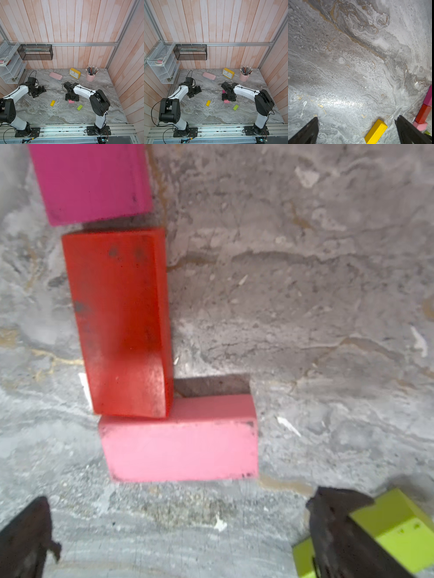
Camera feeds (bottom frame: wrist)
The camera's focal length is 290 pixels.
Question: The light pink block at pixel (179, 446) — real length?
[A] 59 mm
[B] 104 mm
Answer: [A]

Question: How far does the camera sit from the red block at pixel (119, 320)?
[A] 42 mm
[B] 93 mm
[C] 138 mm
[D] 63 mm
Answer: [B]

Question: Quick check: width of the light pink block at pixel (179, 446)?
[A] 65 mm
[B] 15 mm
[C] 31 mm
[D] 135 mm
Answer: [C]

